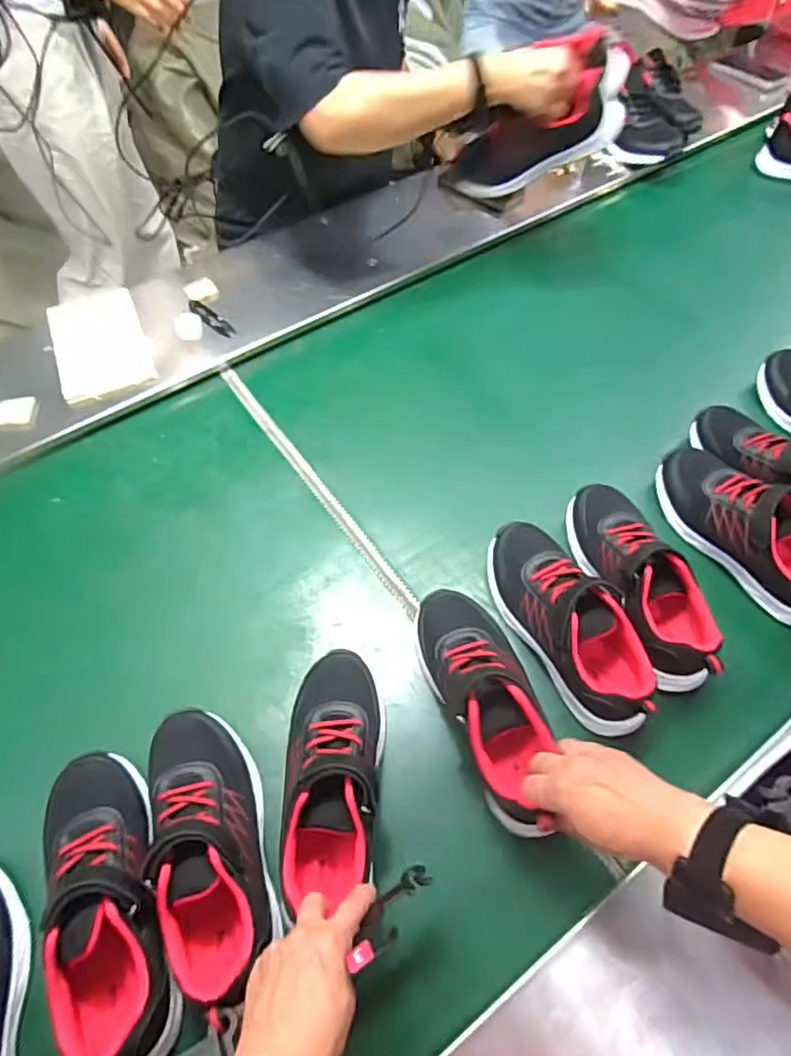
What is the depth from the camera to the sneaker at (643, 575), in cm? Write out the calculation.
Edge pixels: (581, 487), (705, 681)
Real span parallel to the image plane ≈ 24.5 cm
Span in the image = √((705 - 581)² + (681 - 487)²) = 230 px
Focal length ≈ 600 px
Distance = focal length · real span / span in the image = 600 · 24.5 / 230 = 63.9 cm
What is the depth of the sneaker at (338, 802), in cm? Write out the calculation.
Edge pixels: (350, 650), (328, 907)
Real span parallel to the image plane ≈ 23.3 cm
Span in the image = √((350 - 328)² + (907 - 650)²) = 258 px
Distance = focal length · real span / span in the image = 600 · 23.3 / 258 = 54.2 cm
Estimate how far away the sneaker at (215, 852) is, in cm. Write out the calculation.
Edge pixels: (174, 712), (219, 1033)
Real span parallel to the image plane ≈ 27.0 cm
Span in the image = √((219 - 174)² + (1033 - 712)²) = 324 px
Distance = focal length · real span / span in the image = 600 · 27.0 / 324 = 50.0 cm
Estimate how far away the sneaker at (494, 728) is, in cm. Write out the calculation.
Edge pixels: (433, 591), (549, 834)
Real span parallel to the image plane ≈ 25.4 cm
Span in the image = √((549 - 433)² + (834 - 591)²) = 269 px
Distance = focal length · real span / span in the image = 600 · 25.4 / 269 = 56.7 cm
